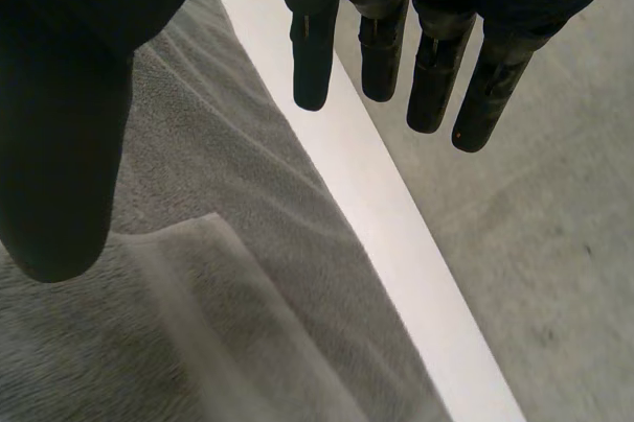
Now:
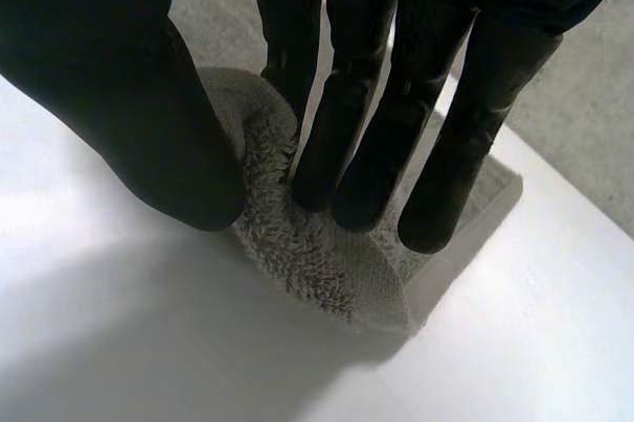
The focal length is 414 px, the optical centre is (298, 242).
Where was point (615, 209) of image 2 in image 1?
out of view
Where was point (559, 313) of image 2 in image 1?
out of view
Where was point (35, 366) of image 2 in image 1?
out of view
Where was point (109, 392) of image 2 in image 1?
out of view
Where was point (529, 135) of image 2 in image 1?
[521, 394]
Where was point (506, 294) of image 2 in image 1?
out of view
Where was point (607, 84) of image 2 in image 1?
[614, 384]
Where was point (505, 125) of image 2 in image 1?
[500, 372]
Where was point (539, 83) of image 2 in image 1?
[545, 347]
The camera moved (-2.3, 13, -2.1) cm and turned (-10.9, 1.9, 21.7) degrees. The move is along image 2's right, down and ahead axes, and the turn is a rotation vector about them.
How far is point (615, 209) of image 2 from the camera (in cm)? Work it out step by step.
Same point in image 1: out of view, so can't triangulate
Depth by eye ≈ 54.3 cm
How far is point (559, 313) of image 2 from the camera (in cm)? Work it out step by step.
Same point in image 1: out of view, so can't triangulate
Depth by eye ≈ 40.6 cm
